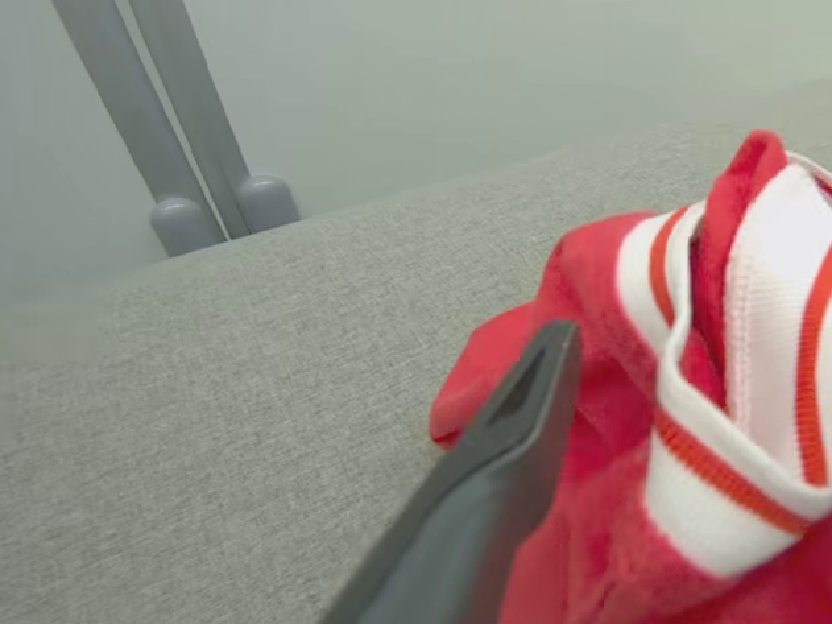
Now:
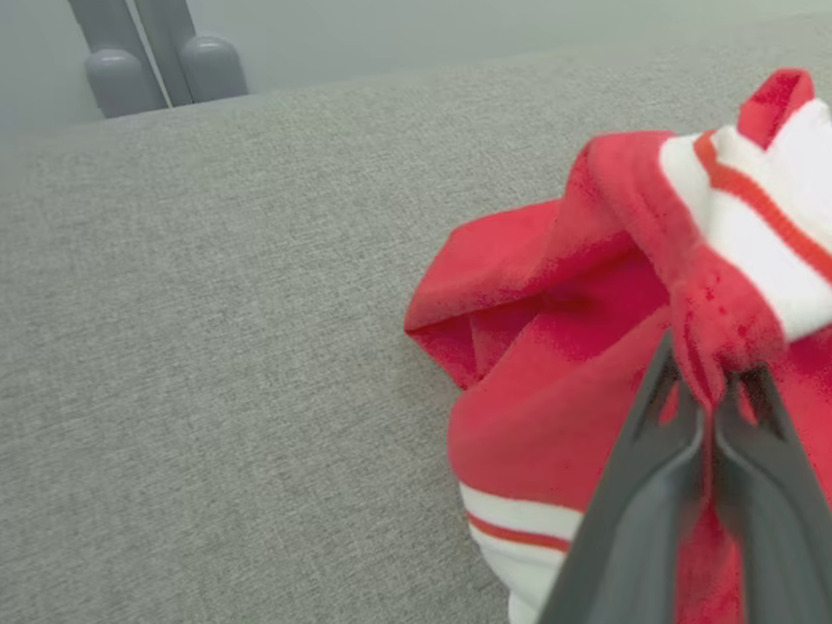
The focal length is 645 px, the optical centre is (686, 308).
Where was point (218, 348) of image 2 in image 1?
[251, 472]
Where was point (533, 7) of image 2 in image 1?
[556, 110]
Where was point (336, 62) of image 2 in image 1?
[378, 184]
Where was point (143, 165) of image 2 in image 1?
[186, 300]
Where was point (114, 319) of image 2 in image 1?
[153, 452]
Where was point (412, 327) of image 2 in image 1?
[434, 436]
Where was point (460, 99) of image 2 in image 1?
[483, 203]
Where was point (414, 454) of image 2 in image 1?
hidden
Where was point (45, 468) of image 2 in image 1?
[83, 608]
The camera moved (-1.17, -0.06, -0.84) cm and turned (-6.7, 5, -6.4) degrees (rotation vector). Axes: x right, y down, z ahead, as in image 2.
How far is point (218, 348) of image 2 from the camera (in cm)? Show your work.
Same point in image 1: (251, 472)
Lens distortion: too large to triangulate
Estimated depth ~ 21.1 cm
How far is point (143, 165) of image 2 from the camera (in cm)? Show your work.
Same point in image 1: (186, 300)
Lens distortion: too large to triangulate
Estimated depth ~ 26.1 cm
